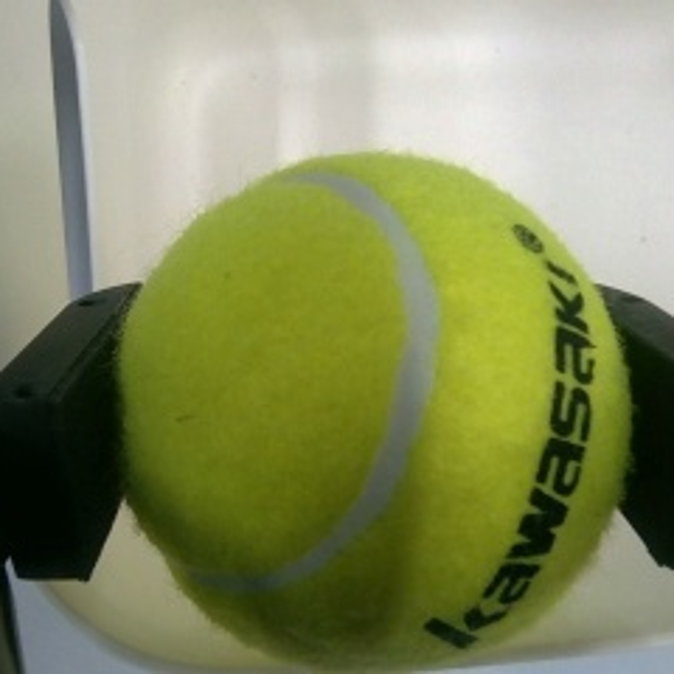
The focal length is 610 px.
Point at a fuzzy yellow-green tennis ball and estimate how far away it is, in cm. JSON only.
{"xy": [372, 374], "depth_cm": 6.4}
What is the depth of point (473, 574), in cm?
6.5
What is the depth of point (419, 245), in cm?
6.6
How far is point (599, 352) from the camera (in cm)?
7.1
